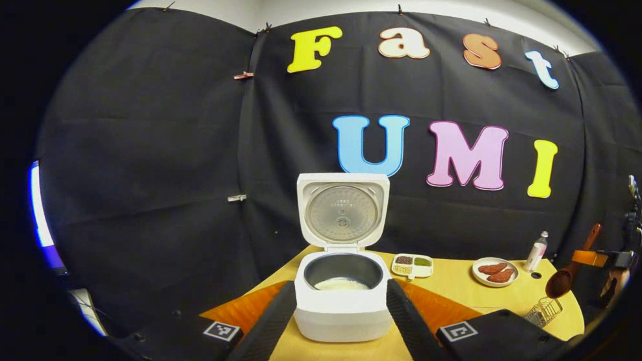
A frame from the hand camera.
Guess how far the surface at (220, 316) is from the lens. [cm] Close to 8.0 cm.
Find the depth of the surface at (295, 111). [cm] About 94.4 cm.
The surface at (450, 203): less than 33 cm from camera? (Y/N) N.
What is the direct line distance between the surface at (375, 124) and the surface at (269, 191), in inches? Around 25.0 in, point to point.
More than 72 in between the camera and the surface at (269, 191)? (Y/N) N.
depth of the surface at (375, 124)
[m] Its depth is about 0.819 m.
